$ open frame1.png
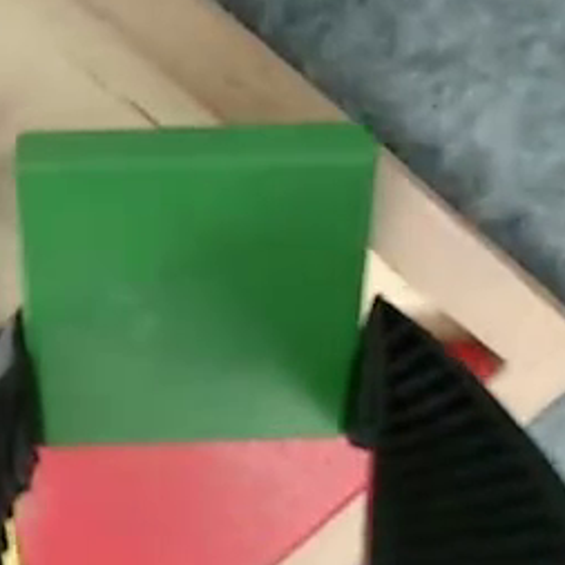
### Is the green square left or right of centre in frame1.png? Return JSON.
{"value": "left"}

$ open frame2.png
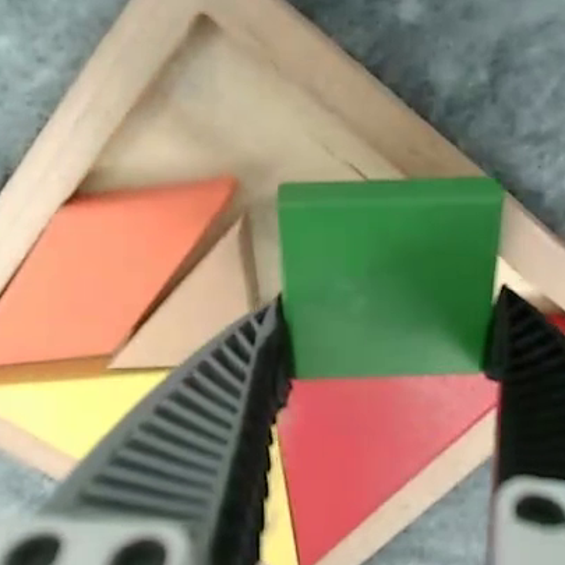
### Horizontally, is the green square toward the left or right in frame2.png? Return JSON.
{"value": "right"}

